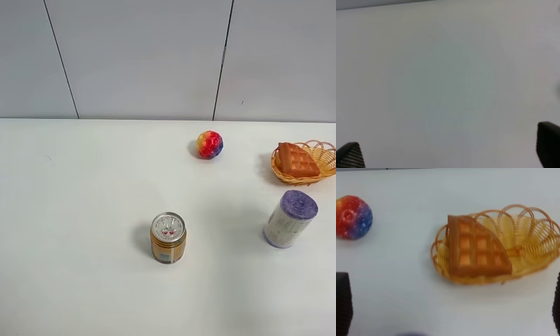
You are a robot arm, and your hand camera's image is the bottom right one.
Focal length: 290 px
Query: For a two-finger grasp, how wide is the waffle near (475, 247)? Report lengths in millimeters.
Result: about 68 mm
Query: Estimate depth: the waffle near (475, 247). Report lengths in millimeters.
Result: about 378 mm
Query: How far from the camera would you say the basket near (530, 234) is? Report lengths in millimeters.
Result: about 436 mm
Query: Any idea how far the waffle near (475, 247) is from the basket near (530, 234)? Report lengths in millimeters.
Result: about 105 mm
